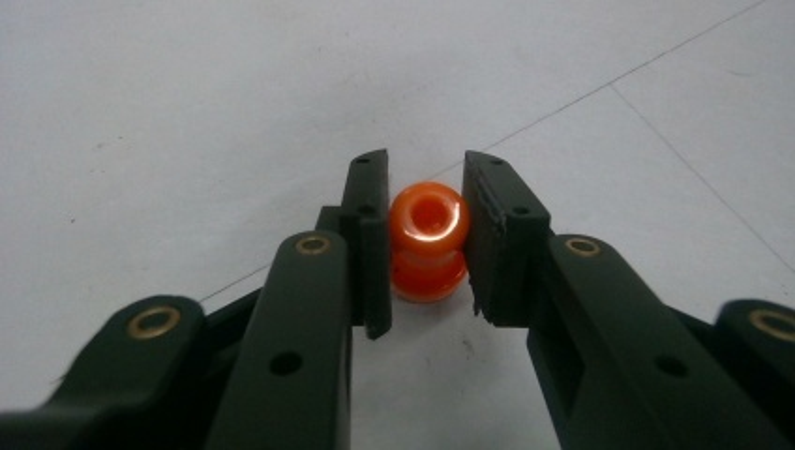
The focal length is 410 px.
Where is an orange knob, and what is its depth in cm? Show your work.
Location: (428, 212)
Opposite edges: (430, 182), (430, 300)
Apparent size = 300 − 182 = 118 px
True size ≈ 3.1 cm
Depth = focal length × true size / apparent size = 410 × 3.1 / 118 = 10.8 cm
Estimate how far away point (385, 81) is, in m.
0.14
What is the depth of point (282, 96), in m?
0.14
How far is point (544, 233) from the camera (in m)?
0.08
